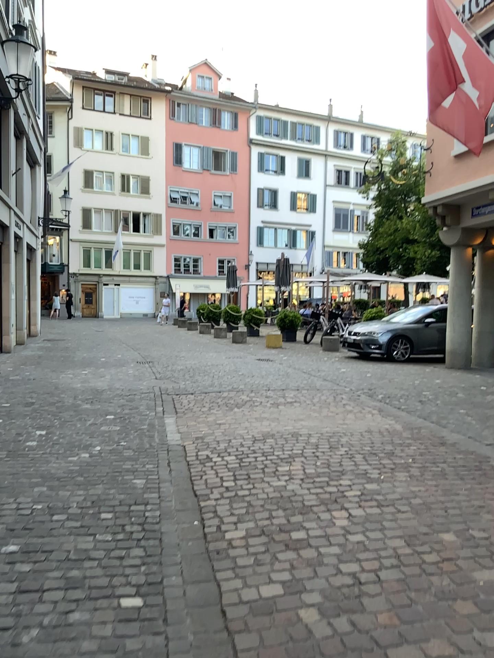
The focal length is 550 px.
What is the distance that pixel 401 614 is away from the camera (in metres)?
2.28

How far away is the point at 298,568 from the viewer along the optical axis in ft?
8.87

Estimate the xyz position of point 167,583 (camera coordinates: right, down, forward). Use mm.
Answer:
(-373, 1241, 2592)

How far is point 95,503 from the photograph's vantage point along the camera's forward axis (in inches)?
141

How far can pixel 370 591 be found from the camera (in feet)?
8.10

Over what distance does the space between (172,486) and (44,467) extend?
108cm

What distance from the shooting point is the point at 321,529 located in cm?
314

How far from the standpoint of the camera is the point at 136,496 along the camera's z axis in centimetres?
373

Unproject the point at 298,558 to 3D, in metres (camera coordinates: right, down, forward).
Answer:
(0.27, 1.21, 2.81)

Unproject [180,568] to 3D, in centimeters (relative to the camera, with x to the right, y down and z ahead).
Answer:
(-33, 124, 274)

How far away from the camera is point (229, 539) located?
305 cm

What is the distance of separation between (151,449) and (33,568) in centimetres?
214

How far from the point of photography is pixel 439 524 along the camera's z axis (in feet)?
10.5

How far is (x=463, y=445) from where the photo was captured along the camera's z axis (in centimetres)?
494
